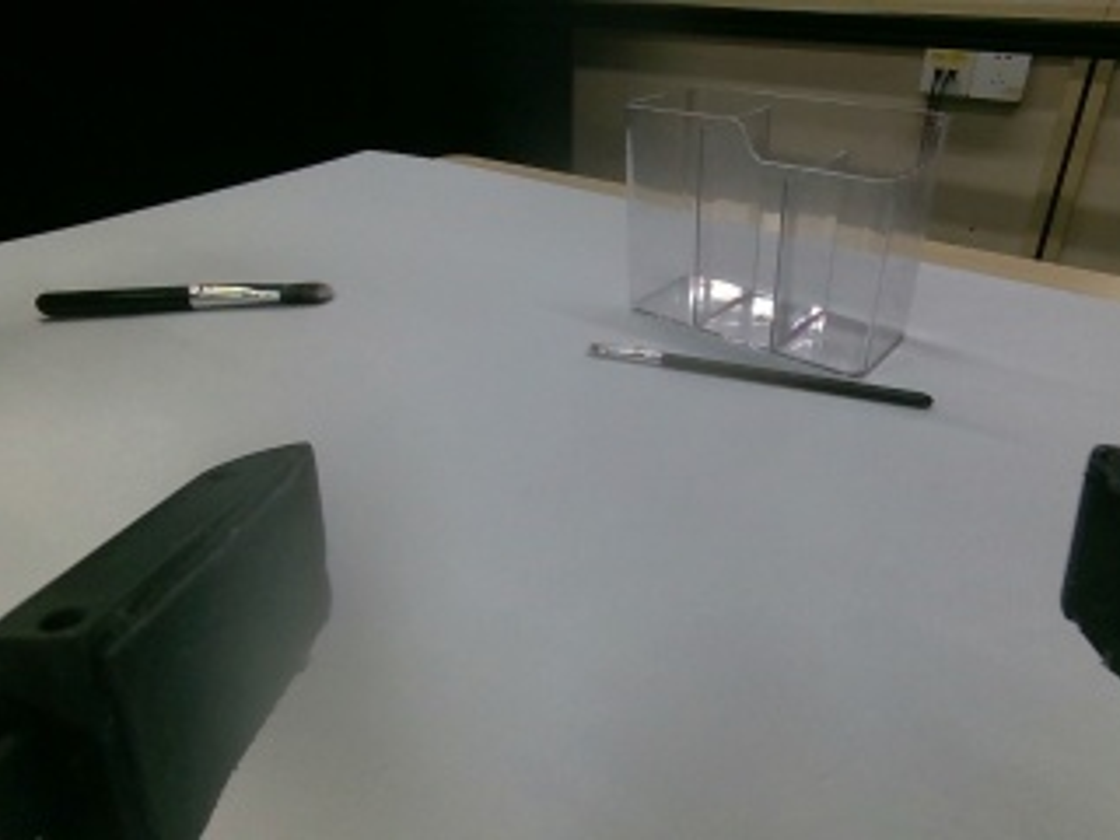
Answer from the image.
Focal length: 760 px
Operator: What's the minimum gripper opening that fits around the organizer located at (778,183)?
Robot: 5.0 inches
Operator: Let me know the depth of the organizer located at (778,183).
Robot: 12.0 inches
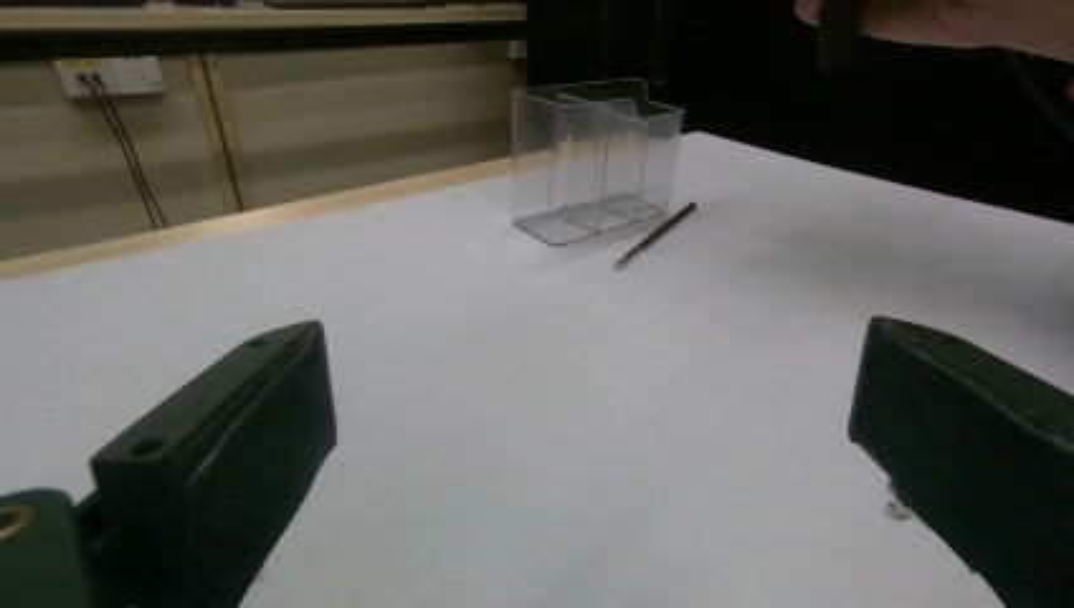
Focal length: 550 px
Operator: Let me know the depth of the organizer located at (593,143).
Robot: 14.8 inches
